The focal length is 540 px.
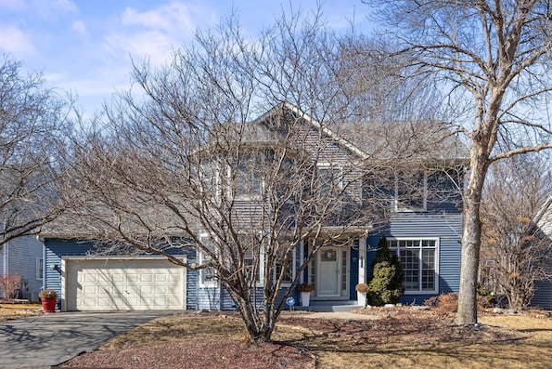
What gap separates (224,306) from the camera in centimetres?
1740

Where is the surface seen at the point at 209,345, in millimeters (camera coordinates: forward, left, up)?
(10528, 1317, -3164)

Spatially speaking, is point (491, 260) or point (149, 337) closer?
point (149, 337)

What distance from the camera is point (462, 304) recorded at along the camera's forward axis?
13.2m

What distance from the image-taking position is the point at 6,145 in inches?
507

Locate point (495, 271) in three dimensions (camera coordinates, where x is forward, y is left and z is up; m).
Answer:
(18.33, -7.50, -2.98)

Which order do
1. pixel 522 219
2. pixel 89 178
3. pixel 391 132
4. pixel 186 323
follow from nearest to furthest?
1. pixel 89 178
2. pixel 391 132
3. pixel 186 323
4. pixel 522 219

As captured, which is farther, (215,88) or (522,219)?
(522,219)

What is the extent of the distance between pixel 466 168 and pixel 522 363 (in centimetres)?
651

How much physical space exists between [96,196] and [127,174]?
751mm

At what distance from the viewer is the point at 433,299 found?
58.9 feet

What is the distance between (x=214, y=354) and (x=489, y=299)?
11447 millimetres

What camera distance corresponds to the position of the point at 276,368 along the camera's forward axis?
913cm

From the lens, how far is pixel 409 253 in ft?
62.3

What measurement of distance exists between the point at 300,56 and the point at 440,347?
6392 millimetres

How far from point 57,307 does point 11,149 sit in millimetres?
6726

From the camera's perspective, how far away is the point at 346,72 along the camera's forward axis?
34.3 feet

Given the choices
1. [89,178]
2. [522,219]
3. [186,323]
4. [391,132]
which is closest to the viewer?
[89,178]

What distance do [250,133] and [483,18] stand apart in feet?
22.0

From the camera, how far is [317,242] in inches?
721

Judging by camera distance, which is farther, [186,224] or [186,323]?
[186,323]

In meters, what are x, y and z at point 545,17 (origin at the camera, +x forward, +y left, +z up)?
(11.32, -5.66, 3.50)

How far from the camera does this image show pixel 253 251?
1031 cm
